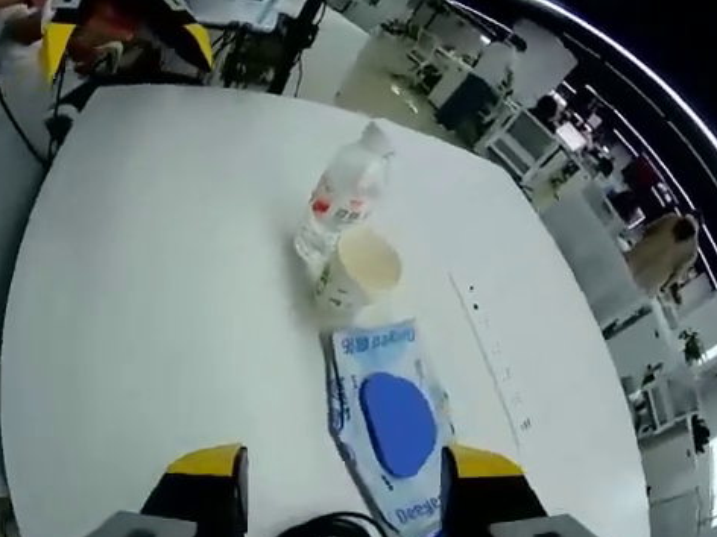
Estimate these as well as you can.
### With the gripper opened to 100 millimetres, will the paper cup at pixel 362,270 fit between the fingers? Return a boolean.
true

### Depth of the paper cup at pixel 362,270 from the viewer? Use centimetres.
It's about 28.1 centimetres away.

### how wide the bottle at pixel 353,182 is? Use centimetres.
Around 5.6 centimetres, I'd say.

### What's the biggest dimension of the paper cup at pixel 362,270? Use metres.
Maybe 0.085 metres.

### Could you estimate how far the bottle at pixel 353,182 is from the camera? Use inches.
Approximately 10.6 inches.

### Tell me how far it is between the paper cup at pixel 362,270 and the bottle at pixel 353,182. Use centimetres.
Looks like 8.0 centimetres.

